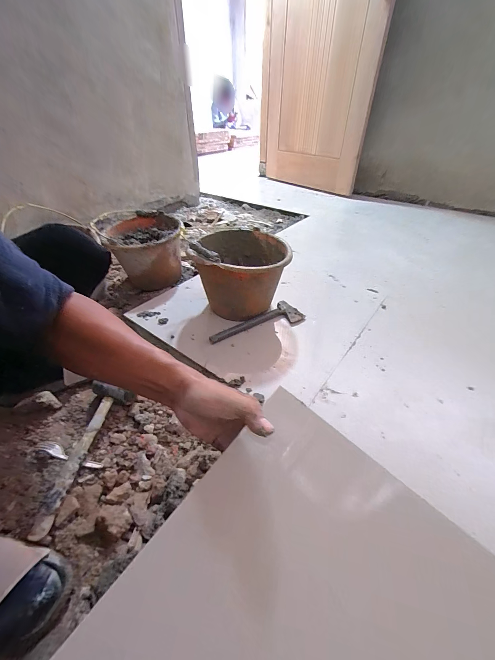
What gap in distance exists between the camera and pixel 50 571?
1.289ft

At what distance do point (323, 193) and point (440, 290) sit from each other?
1292mm

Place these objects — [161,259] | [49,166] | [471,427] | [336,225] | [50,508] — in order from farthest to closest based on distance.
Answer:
[336,225] → [49,166] → [161,259] → [471,427] → [50,508]

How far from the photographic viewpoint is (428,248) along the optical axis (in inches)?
44.40

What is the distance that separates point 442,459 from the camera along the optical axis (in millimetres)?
497

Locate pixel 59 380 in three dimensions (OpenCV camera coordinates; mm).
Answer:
(-436, 116, 624)

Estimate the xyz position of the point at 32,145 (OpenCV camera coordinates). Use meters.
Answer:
(-0.840, -0.722, 1.055)

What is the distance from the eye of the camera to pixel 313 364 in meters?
0.663

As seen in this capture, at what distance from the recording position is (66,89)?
3.450 feet

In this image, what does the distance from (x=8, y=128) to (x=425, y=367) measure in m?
1.604

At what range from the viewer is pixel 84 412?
0.593m

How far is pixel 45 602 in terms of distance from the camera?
0.366 meters

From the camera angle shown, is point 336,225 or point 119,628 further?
point 336,225

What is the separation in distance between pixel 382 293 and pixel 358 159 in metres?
1.192

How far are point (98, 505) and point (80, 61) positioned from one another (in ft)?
5.459

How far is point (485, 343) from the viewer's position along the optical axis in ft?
2.339

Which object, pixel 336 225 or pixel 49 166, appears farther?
pixel 336 225

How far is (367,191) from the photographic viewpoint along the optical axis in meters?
1.771

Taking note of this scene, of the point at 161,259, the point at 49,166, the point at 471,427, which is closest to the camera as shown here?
the point at 471,427

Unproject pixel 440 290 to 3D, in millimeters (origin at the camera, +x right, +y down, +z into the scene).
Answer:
(645, -131, 906)

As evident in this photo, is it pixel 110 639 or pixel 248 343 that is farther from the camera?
pixel 248 343

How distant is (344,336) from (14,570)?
0.758 meters

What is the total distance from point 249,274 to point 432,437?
1.664ft
